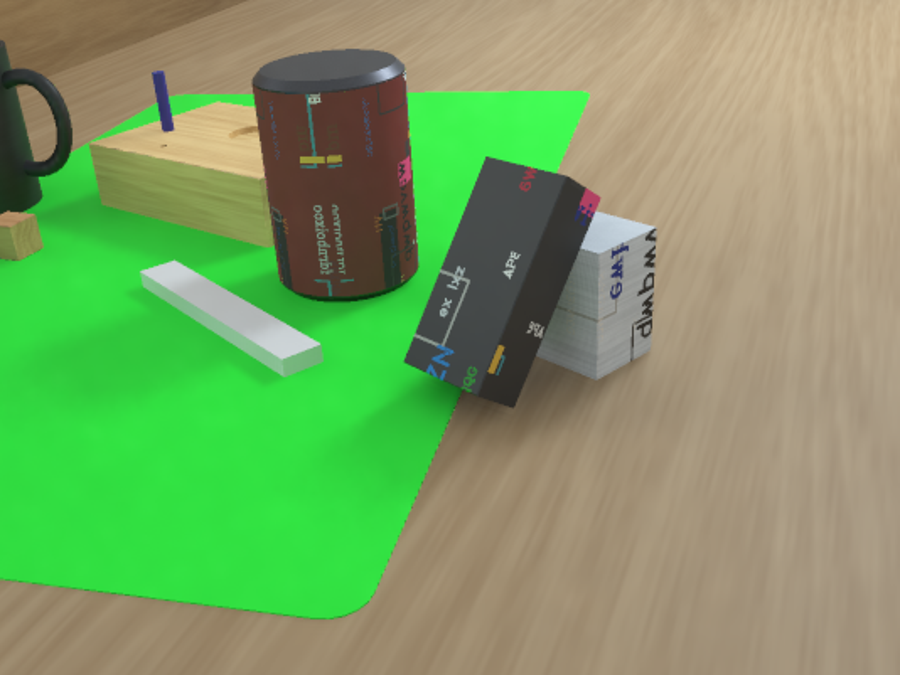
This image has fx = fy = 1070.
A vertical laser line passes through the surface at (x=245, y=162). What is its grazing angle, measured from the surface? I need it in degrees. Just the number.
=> 90
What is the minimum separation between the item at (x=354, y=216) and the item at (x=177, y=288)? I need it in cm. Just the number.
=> 2.8
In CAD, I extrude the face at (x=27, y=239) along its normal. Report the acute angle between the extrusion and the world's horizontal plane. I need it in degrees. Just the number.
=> 0
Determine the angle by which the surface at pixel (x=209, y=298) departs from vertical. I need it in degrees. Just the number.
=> 90
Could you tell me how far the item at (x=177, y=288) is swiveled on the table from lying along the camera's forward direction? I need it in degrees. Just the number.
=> 38
